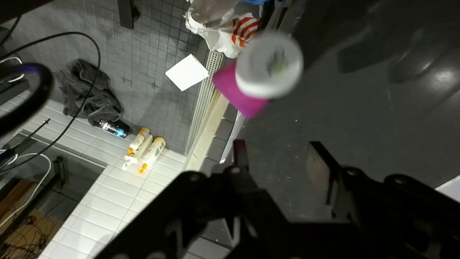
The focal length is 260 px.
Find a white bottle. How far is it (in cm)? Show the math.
Location: (155, 148)
Edges: (140, 173), (162, 137)
Apparent size = sqrt((162 - 140)^2 + (173 - 137)^2) = 42 px
True size: about 29.8 cm
Distance from the camera = focal length * true size / apparent size = 260 * 29.8 / 42 = 184.5 cm
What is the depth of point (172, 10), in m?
1.238
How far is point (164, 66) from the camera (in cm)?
148.3
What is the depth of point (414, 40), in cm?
18.7
